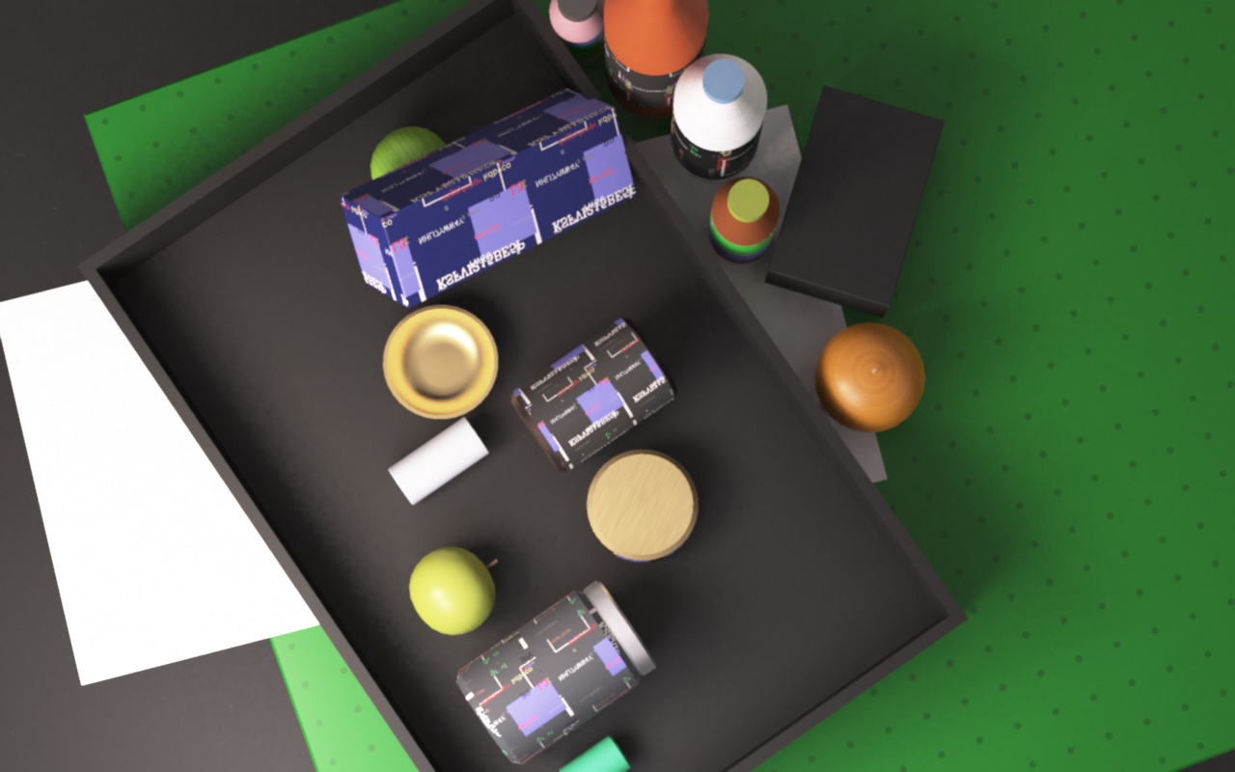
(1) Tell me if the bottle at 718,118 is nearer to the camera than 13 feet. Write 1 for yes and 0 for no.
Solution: 1
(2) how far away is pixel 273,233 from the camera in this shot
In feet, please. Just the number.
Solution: 7.1
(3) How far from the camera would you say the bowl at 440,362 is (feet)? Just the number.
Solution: 7.1
